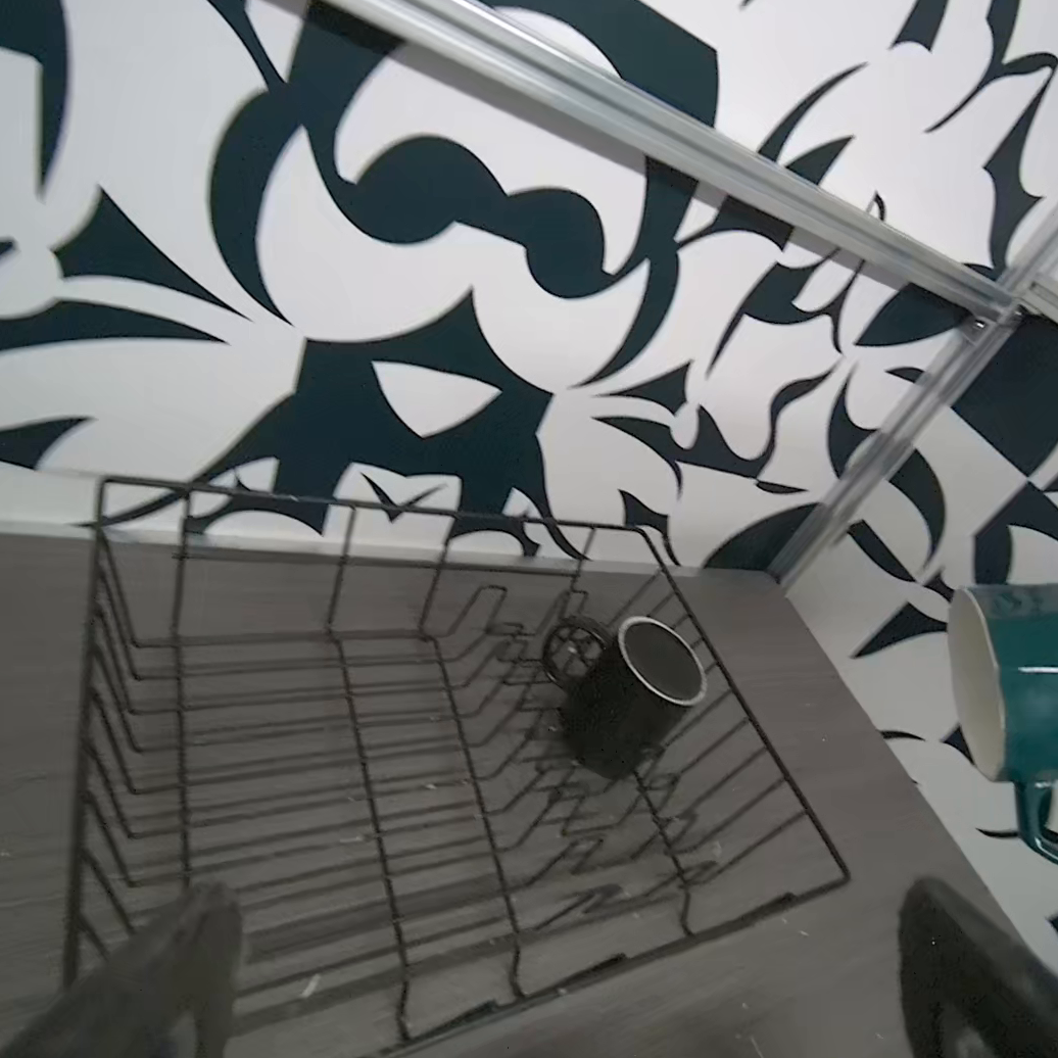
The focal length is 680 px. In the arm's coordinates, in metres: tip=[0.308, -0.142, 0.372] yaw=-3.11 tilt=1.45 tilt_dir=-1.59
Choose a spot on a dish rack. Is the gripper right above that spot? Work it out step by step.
Dish rack: at (322, 754)
Spot straight below the gripper: below the image
Gap right in the image ≈ -0.029 m
Gap up in the image ≈ 0.268 m
Image right, in the arm's axes = (cos(yaw), sin(yaw)) = (cos(-3.11), sin(-3.11)) = (-1.000, -0.032)
Image up, in the arm's axes = (-sin(yaw), cos(yaw)) = (0.032, -1.000)
Move = gap right × image right + gap up × image up = -0.029 × (-1.000, -0.032) + 0.268 × (0.032, -1.000) = (0.038, -0.267) m
New position = tip + move = (0.308, -0.142) + (0.038, -0.267) = (0.346, -0.409) m
Distance to move = √(0.038² + (-0.267)²) = 0.270 m
Lined up (within 0.02 m)? 0.270 ≥ 0.02, so no
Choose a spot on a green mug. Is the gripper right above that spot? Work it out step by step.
Green mug: at (1057, 652)
Spot straight below the gripper: below the image
Gap right in the image ≈ 0.229 m
Gap up in the image ≈ 0.157 m
Image right, in the arm's axes = (cos(yaw), sin(yaw)) = (cos(-3.11), sin(-3.11)) = (-1.000, -0.032)
Image up, in the arm's axes = (-sin(yaw), cos(yaw)) = (0.032, -1.000)
Move = gap right × image right + gap up × image up = 0.229 × (-1.000, -0.032) + 0.157 × (0.032, -1.000) = (-0.224, -0.164) m
New position = tip + move = (0.308, -0.142) + (-0.224, -0.164) = (0.084, -0.306) m
Distance to move = √((-0.224)² + (-0.164)²) = 0.278 m
Lined up (within 0.02 m)? 0.278 ≥ 0.02, so no
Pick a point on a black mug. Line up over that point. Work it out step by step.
Black mug: at (641, 681)
Spot straight below the gripper: below the image
Gap right in the image ≈ 0.169 m
Gap up in the image ≈ 0.307 m
Image right, in the arm's axes = (cos(yaw), sin(yaw)) = (cos(-3.11), sin(-3.11)) = (-1.000, -0.032)
Image up, in the arm's axes = (-sin(yaw), cos(yaw)) = (0.032, -1.000)
Move = gap right × image right + gap up × image up = 0.169 × (-1.000, -0.032) + 0.307 × (0.032, -1.000) = (-0.159, -0.312) m
New position = tip + move = (0.308, -0.142) + (-0.159, -0.312) = (0.149, -0.454) m
Distance to move = √((-0.159)² + (-0.312)²) = 0.350 m
Lined up before moving (within 0.02 m)? 0.350 ≥ 0.02, so no
